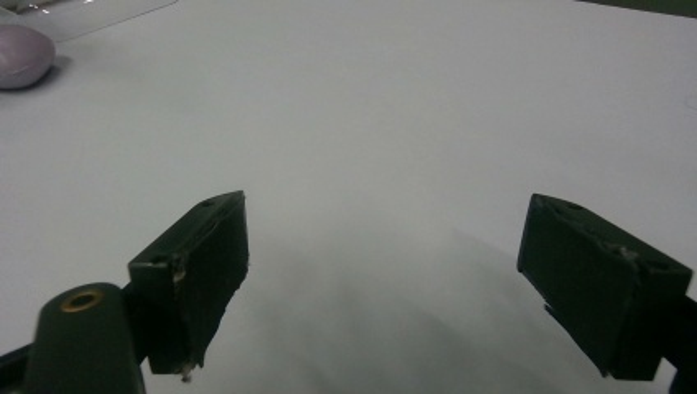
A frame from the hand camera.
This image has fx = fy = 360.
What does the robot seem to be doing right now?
It seems to be holding its gripper open over a pale surface, without grasping anything.
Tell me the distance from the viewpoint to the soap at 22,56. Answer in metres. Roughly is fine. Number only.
0.22
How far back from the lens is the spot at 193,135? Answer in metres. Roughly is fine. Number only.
0.20
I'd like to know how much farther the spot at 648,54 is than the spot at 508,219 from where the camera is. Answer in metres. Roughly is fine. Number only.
0.11
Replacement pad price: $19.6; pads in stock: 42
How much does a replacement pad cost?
$19.6
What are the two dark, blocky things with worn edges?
The gripper's jaws
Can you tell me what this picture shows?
Two dark gripper jaws are spread apart above a plain whitish surface, with a rounded pinkish-purple object and some clear plastic near the upper left.
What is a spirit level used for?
It is used to check whether a surface is perfectly horizontal or vertical.
